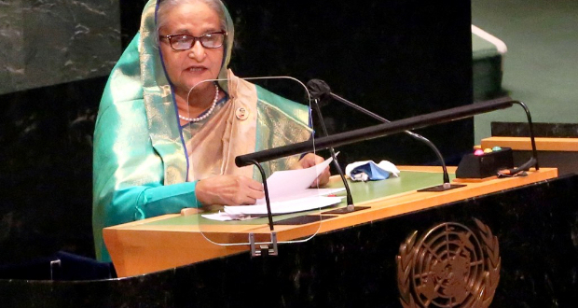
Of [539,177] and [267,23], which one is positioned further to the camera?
[267,23]

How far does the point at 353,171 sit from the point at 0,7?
8.14 feet

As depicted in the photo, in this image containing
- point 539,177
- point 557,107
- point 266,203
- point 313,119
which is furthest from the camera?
point 557,107

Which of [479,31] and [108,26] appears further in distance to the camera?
[479,31]

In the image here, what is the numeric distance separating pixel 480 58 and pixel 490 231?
6122 mm

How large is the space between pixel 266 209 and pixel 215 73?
1.79 metres

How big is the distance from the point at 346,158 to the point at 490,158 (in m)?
4.86

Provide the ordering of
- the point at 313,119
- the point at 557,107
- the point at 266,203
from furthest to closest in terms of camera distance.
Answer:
1. the point at 557,107
2. the point at 313,119
3. the point at 266,203

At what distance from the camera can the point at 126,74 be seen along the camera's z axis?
304 inches

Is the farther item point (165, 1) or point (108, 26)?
point (108, 26)

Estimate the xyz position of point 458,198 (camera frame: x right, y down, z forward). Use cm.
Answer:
(50, 13, 633)

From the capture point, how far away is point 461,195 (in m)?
6.35

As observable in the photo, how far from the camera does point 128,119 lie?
7430 mm

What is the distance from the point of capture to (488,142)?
862 centimetres

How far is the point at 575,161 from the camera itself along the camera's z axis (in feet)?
26.2

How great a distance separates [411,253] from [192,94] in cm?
79

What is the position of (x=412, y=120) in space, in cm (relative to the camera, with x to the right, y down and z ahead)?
(36, -10, 623)

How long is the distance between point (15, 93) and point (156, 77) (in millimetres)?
2161

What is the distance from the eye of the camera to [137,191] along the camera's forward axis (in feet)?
23.1

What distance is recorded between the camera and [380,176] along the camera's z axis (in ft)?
24.6

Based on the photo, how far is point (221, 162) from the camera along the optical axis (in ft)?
21.7

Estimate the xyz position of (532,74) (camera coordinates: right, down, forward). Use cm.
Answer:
(141, -46, 1247)

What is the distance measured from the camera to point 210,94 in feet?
21.1
